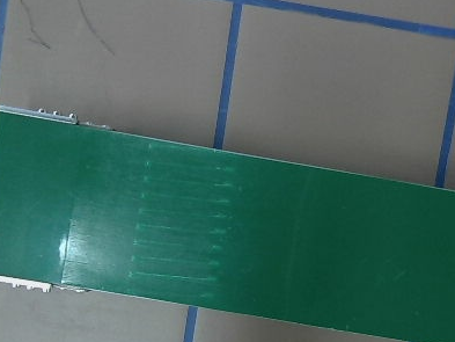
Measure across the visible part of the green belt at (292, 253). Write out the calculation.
Actual size ≈ 14.7 cm
Opposite edges: (281, 319), (307, 165)
Apparent size = √((307 - 281)² + (319 - 165)²) = 156 px
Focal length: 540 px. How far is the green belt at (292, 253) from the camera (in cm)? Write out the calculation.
Distance = focal length · actual size / apparent size = 540 · 14.7 / 156 = 50.9 cm
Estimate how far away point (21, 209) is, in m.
0.502
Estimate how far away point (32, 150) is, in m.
0.499
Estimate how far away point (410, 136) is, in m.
0.578
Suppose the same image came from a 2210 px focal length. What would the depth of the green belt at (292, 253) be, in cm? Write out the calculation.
Distance = focal length · actual size / apparent size = 2210 · 14.7 / 156 = 208.2 cm
